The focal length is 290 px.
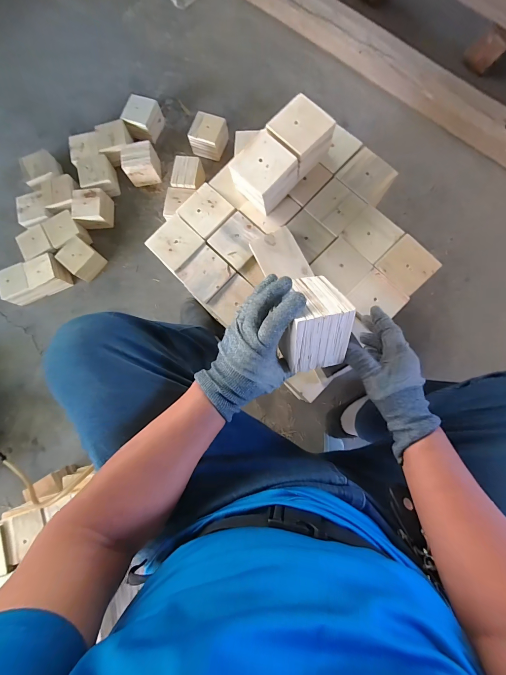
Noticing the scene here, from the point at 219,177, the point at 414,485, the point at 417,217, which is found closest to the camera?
the point at 414,485

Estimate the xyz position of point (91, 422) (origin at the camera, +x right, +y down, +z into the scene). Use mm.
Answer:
(-205, 108, 372)

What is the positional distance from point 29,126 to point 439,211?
144.7 cm

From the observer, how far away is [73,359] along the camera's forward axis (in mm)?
363

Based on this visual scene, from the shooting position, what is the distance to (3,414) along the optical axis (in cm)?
85.8

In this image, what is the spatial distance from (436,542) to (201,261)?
55.5 cm

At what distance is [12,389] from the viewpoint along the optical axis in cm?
87.1

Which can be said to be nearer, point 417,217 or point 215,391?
point 215,391

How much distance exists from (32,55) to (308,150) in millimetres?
1321

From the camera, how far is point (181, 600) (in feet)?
0.70

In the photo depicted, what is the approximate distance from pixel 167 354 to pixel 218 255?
23.7 centimetres

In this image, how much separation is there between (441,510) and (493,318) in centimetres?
69.7

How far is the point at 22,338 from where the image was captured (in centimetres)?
89.6

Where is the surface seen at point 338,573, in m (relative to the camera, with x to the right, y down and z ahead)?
(0.068, 0.188, 0.233)

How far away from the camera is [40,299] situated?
0.91m

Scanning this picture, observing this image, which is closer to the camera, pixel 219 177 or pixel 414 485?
pixel 414 485

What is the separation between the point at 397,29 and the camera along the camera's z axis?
38.82 inches

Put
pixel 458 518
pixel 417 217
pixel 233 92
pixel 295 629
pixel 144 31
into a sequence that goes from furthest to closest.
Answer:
pixel 144 31, pixel 233 92, pixel 417 217, pixel 458 518, pixel 295 629

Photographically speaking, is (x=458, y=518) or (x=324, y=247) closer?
(x=458, y=518)

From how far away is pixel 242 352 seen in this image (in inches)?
14.05

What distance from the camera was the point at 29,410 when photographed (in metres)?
0.88

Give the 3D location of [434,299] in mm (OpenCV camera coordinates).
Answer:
(524, -111, 846)

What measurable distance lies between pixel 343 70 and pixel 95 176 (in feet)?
2.80
